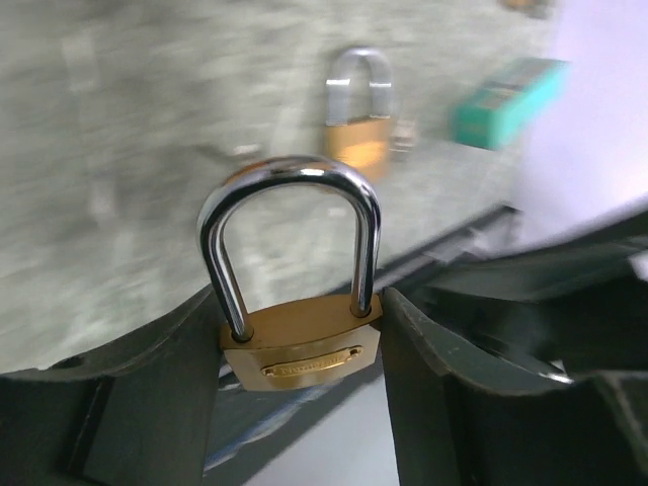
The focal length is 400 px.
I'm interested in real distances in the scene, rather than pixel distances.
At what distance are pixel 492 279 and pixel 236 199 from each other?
4.96 inches

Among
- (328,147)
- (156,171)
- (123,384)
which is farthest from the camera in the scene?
(328,147)

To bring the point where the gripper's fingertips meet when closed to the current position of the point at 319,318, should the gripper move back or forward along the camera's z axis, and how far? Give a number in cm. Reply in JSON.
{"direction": "back", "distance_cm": 1.9}

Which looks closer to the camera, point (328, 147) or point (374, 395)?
point (328, 147)

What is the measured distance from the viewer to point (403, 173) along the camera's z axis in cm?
38.2

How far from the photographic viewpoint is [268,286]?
0.297 m

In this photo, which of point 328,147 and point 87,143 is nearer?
point 87,143

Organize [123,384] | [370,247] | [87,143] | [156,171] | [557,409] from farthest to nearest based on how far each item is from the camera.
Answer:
1. [156,171]
2. [87,143]
3. [370,247]
4. [123,384]
5. [557,409]

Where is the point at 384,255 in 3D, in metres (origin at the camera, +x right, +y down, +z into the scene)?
(0.063, 0.010, 0.406)

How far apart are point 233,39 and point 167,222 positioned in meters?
0.106

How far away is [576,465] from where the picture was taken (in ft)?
0.124

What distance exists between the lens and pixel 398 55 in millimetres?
320

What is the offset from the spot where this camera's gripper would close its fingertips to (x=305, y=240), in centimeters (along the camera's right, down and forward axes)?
(-0.8, -2.2, 16.1)

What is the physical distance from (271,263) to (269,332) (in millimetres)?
168

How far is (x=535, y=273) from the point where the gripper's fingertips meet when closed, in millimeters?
94

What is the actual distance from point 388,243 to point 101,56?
0.968 ft

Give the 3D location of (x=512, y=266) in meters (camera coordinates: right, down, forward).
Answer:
(0.078, 0.009, 0.163)

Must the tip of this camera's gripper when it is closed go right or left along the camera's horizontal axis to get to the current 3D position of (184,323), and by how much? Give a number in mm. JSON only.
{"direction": "left", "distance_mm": 29}

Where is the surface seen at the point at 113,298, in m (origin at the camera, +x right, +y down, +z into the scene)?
(-0.113, 0.028, 0.212)

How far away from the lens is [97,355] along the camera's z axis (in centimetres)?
8.0

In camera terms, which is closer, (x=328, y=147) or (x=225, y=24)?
(x=225, y=24)

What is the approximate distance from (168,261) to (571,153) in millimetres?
618

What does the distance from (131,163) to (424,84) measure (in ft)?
0.895

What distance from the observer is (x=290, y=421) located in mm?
370

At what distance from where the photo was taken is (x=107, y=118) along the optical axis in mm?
182

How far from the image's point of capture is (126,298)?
8.55 inches

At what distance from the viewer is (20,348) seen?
0.186 meters
